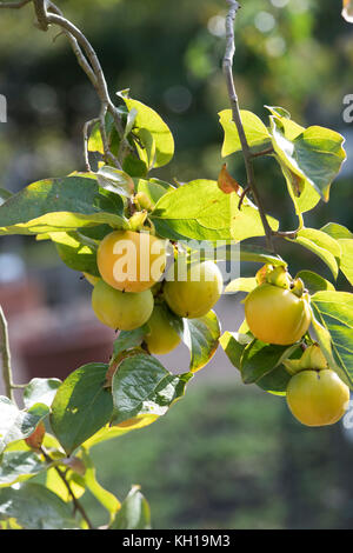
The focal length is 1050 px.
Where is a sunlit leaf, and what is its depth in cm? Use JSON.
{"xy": [81, 406], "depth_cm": 90.2}
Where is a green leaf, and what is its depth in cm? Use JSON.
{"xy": [206, 214], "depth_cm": 84.2}
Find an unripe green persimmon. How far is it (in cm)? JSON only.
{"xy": [277, 314], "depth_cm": 81.6}
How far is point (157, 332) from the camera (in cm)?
89.5
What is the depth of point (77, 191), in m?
0.831
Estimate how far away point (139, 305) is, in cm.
84.6
